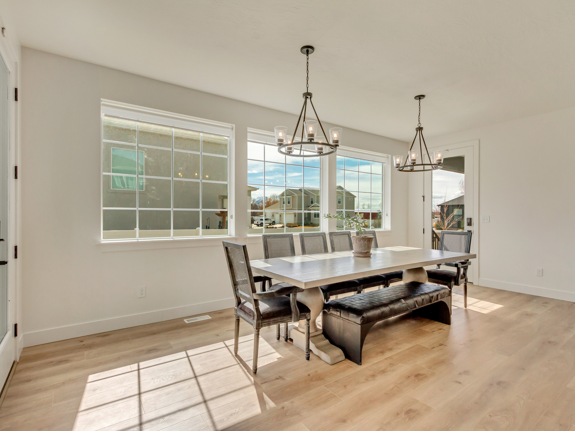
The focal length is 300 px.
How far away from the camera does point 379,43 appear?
8.43 ft

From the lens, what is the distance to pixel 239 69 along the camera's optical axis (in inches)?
120

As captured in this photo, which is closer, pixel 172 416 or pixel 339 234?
pixel 172 416

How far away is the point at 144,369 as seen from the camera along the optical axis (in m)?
2.26

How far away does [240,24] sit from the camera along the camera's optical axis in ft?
7.73

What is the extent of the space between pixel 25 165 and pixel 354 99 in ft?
11.4

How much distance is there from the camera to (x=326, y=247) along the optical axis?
381 cm

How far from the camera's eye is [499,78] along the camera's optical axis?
10.4 ft

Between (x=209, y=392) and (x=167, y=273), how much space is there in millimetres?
1664

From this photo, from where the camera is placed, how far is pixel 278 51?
271 centimetres

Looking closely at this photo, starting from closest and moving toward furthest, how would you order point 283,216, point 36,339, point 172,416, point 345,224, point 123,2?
point 172,416
point 123,2
point 36,339
point 345,224
point 283,216

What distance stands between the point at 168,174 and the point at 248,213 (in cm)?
110

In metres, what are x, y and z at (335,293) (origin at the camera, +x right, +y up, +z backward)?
(0.50, -0.80, -3.10)

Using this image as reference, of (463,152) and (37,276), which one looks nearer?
(37,276)

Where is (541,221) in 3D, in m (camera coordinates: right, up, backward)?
(3.65, -0.09, -4.32)

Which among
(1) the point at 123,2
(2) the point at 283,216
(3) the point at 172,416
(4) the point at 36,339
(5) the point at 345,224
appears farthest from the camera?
(2) the point at 283,216

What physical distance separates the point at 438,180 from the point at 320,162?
234 cm

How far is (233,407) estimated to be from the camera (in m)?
1.82

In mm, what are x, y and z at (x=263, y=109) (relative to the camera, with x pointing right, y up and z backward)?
(-322, 1442, -4114)

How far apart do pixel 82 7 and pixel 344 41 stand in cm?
196

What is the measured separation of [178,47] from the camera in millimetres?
2670

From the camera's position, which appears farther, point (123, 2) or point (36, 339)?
point (36, 339)

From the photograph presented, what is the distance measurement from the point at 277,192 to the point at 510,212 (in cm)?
359
